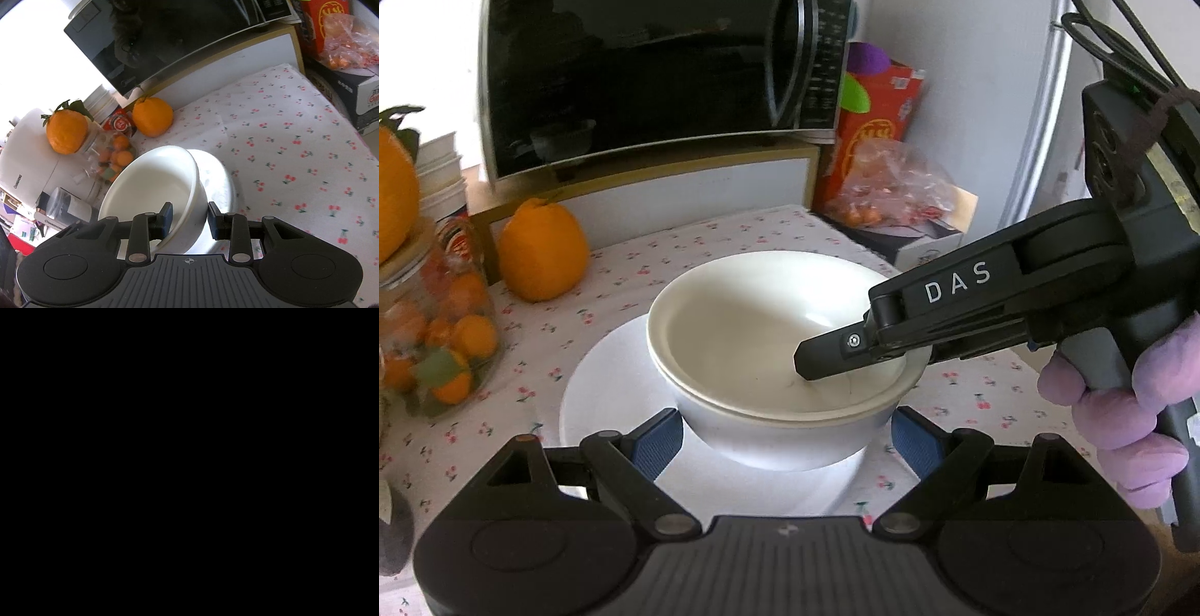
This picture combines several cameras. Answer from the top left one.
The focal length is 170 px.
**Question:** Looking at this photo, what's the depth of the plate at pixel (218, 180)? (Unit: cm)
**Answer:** It's roughly 21.5 cm from the lens.

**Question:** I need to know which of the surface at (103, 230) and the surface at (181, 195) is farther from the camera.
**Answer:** The surface at (181, 195) is deeper.

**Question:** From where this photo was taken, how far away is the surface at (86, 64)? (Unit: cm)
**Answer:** It's 38.3 cm away.

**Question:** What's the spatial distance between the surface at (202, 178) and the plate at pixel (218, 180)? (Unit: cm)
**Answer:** Close to 3.6 cm.

